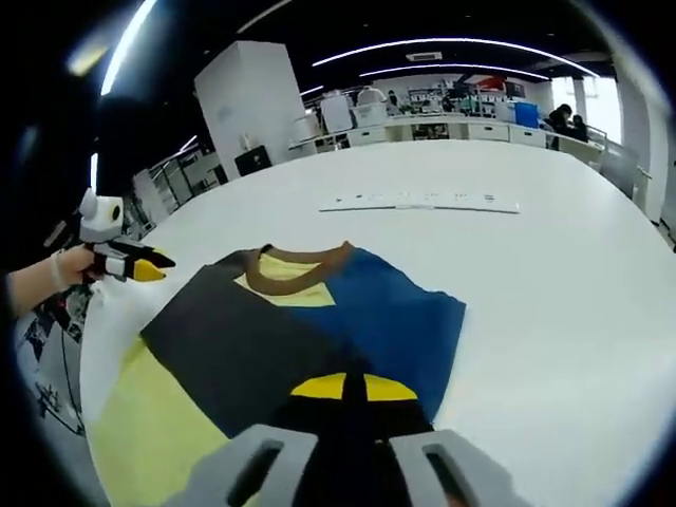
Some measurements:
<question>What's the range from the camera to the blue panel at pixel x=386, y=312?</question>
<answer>6.0 inches</answer>
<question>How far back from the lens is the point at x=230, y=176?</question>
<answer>99.3 inches</answer>
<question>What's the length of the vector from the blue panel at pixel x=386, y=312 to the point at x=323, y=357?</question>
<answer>2.1 inches</answer>
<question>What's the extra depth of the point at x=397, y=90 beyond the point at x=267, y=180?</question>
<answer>142.0 inches</answer>
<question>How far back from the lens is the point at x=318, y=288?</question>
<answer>7.5 inches</answer>
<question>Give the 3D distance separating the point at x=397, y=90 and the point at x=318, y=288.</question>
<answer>253.8 inches</answer>
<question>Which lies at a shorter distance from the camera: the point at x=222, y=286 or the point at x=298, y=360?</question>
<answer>The point at x=298, y=360</answer>
